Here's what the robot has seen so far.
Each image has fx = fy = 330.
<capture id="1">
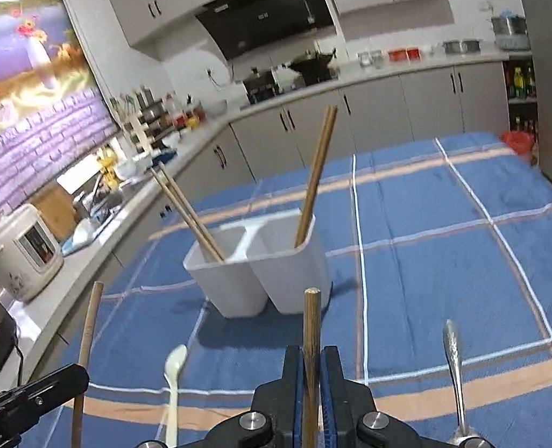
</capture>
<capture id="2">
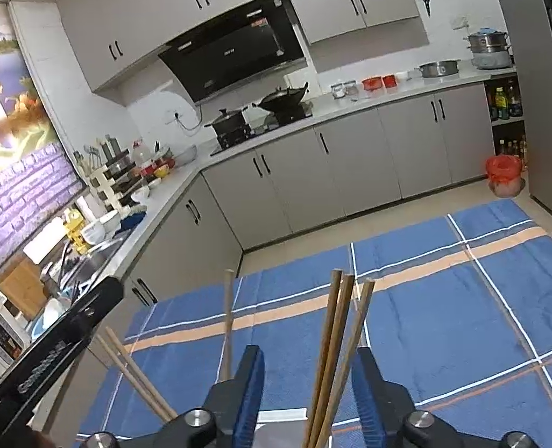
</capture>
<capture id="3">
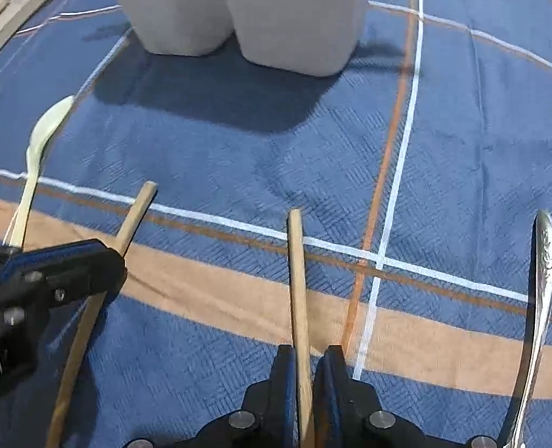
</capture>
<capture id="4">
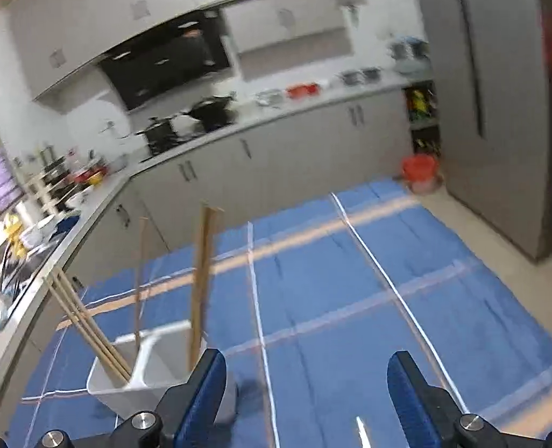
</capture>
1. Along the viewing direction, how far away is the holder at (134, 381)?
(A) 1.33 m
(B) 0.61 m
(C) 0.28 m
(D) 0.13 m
(C) 0.28 m
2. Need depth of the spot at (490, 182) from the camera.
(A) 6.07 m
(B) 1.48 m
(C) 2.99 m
(B) 1.48 m
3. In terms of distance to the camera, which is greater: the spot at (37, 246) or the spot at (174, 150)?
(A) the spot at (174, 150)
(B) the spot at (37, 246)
(A) the spot at (174, 150)
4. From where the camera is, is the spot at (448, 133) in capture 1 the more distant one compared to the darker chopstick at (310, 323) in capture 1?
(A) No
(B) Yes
(B) Yes
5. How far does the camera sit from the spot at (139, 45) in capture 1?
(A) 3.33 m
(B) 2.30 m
(B) 2.30 m
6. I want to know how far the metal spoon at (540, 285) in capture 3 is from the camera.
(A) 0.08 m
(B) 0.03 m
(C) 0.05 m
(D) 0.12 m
(D) 0.12 m
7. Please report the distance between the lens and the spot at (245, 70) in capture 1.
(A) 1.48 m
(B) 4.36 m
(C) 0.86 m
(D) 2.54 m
(D) 2.54 m
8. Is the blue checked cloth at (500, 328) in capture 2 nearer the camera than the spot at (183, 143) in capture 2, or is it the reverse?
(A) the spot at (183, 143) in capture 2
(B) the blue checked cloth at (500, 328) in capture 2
(B) the blue checked cloth at (500, 328) in capture 2
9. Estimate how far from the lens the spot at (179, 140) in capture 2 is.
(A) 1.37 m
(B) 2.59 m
(B) 2.59 m
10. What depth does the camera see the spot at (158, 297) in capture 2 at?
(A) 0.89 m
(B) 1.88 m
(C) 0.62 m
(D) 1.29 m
(D) 1.29 m
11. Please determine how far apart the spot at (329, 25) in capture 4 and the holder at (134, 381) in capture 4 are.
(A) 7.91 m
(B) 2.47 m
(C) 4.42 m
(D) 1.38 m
(B) 2.47 m
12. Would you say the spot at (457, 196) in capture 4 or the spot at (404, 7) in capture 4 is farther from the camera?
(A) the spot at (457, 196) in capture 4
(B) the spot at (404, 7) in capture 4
(B) the spot at (404, 7) in capture 4
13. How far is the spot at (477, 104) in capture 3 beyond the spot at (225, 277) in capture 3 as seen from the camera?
0.02 m
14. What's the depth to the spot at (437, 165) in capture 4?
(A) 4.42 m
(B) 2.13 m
(B) 2.13 m
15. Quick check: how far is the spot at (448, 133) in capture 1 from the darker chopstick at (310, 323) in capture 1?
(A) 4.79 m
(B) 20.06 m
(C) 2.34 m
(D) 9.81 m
(C) 2.34 m
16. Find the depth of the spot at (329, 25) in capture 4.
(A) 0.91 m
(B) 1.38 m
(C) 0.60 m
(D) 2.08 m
(D) 2.08 m
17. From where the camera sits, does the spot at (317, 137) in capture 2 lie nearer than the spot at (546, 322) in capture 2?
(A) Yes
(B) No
(B) No
